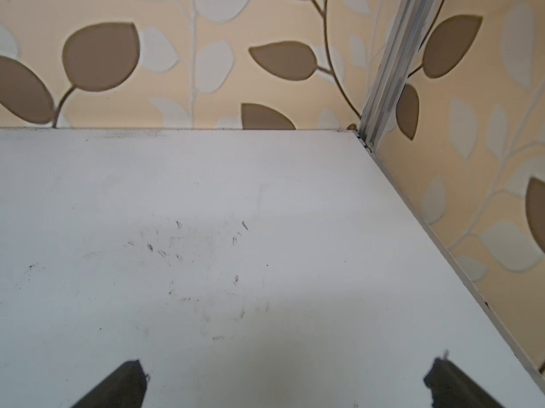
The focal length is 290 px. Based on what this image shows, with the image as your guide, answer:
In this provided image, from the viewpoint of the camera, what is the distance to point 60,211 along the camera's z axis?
1.034 feet

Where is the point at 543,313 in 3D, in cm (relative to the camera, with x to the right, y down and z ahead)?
(29.1, 11.1, 29.3)

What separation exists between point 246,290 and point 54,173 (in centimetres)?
27.0

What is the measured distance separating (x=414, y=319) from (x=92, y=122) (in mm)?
498

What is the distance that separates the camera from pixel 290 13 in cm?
41.6

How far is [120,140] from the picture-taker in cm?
41.6

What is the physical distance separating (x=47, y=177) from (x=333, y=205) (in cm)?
34.1

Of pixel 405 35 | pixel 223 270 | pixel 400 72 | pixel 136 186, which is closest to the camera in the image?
pixel 223 270

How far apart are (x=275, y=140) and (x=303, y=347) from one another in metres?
0.309

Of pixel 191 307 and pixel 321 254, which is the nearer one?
pixel 191 307

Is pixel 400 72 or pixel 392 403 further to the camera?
pixel 400 72

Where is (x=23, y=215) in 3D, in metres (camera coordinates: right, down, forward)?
(-0.251, 0.012, 0.306)

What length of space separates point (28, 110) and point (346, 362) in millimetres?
511

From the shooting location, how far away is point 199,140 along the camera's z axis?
444 mm

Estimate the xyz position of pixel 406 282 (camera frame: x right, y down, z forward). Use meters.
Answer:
(0.143, 0.078, 0.299)

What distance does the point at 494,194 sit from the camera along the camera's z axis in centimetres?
34.3

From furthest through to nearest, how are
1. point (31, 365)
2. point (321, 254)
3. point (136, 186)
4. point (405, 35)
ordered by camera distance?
point (405, 35) > point (136, 186) > point (321, 254) > point (31, 365)

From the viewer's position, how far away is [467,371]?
0.238 metres

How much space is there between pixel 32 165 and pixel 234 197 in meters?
0.241

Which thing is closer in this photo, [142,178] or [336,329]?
[336,329]

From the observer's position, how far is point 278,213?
352 millimetres

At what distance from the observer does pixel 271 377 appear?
0.222m

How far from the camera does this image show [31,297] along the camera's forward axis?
0.247 m
